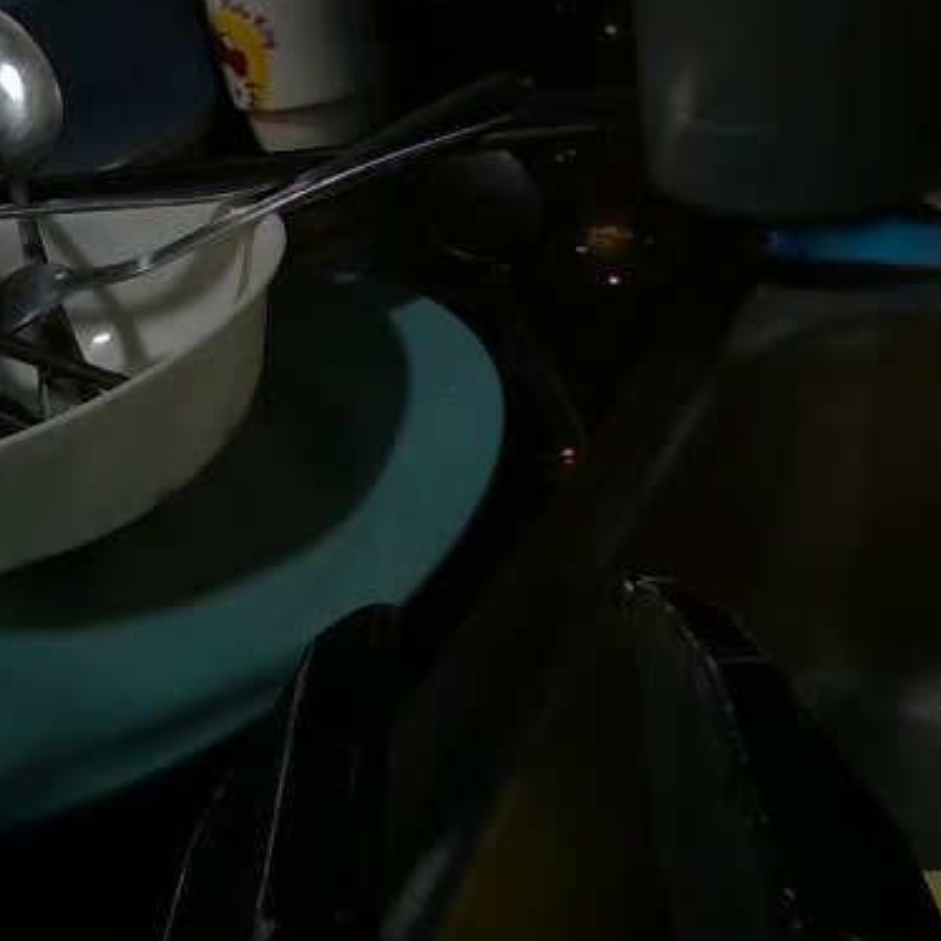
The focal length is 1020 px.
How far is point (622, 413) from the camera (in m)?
0.294
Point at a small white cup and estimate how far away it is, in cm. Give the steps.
Position in the image: (293, 13)
Edge pixels: (221, 62), (379, 33)
Size in the image = √((379 − 221)² + (62 − 33)²) = 161 px
Physical size ≈ 7.6 cm
Distance = focal length × physical size / size in the image = 1020 × 7.6 / 161 = 48.1 cm
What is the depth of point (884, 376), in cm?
33.3
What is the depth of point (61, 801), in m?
0.181
